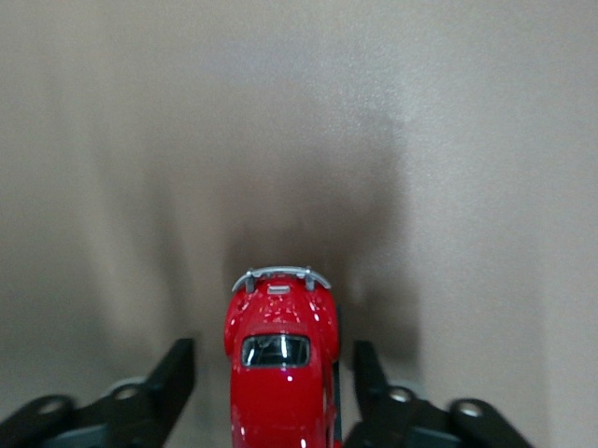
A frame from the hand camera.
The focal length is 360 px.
<question>Report the depth value at pixel (233, 151). In inches, please.</question>
<answer>5.8</answer>
<question>Tell me the distance from the viewpoint to pixel (468, 434). In inches, please.</question>
<answer>3.7</answer>
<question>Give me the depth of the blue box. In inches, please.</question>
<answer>not visible</answer>
